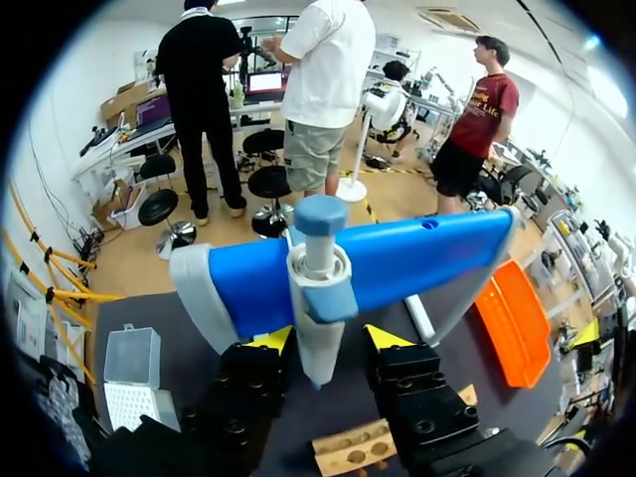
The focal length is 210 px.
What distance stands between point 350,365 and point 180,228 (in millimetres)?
1582

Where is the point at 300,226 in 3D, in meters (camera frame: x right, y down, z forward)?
(-0.008, -0.007, 0.064)

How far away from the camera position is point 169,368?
0.798 ft

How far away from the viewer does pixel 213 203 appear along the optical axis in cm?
157.5

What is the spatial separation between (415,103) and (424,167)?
0.889 meters

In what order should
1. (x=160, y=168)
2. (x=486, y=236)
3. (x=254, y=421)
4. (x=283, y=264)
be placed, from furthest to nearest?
1. (x=160, y=168)
2. (x=486, y=236)
3. (x=283, y=264)
4. (x=254, y=421)

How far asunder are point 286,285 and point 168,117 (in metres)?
1.760

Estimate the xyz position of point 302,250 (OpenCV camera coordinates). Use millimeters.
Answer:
(-10, 1, 86)

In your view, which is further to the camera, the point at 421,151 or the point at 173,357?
the point at 421,151

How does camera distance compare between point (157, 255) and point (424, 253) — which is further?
point (157, 255)

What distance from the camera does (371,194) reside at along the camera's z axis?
1.835 meters

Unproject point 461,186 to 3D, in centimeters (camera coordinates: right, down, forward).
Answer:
(94.6, -44.1, 123.1)

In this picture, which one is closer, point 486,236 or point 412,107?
point 486,236

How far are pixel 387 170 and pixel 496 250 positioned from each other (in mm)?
2210

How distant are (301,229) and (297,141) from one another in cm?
90.6

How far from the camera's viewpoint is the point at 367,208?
171.8 cm

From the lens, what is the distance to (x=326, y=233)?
0.063m

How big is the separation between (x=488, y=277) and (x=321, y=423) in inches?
12.32

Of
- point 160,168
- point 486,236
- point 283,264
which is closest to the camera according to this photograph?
point 283,264

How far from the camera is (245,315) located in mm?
108

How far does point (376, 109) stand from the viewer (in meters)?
1.169

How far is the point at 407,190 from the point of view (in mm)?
1979

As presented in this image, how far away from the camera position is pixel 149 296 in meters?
0.310
